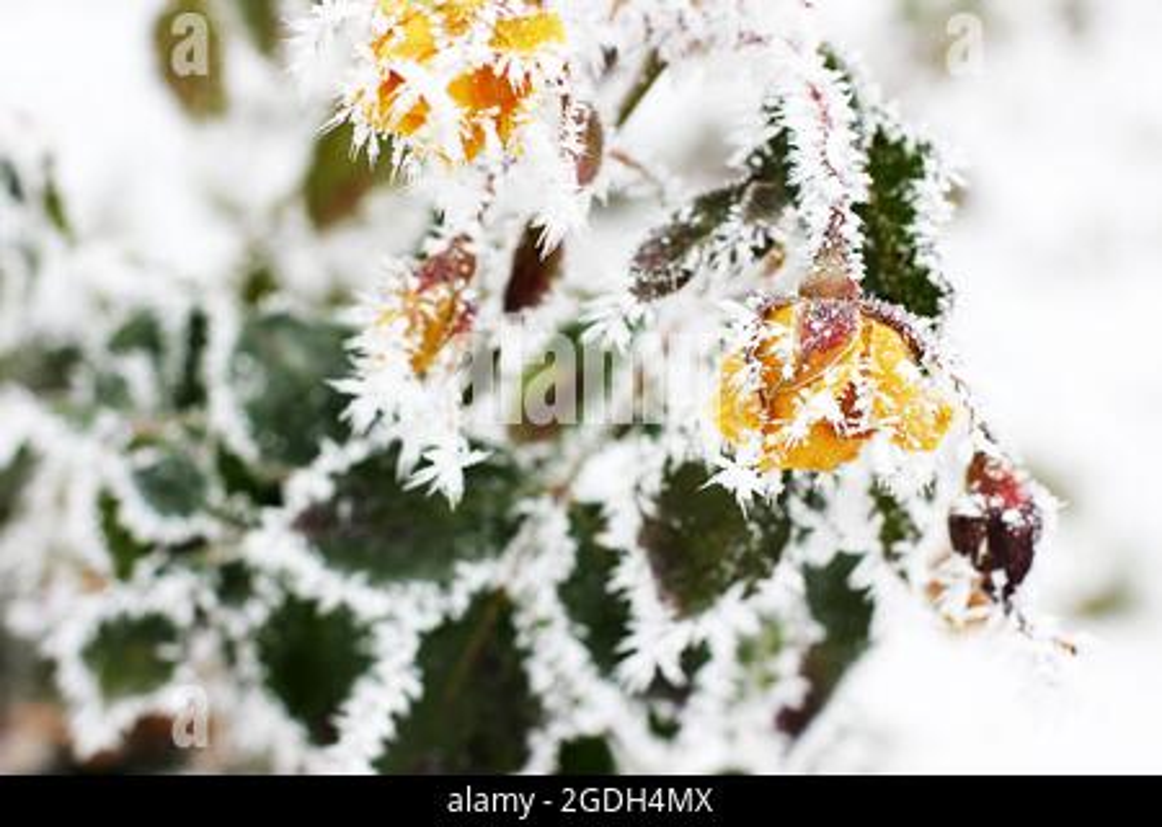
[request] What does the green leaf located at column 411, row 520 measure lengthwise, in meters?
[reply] ~0.040 m
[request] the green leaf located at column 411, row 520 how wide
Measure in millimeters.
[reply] ~23 mm
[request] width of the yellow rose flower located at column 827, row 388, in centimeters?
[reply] ~3.1 cm
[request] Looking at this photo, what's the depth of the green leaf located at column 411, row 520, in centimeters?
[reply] ~44.1 cm
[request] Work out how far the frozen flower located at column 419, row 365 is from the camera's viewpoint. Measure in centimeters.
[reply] ~37.1 cm
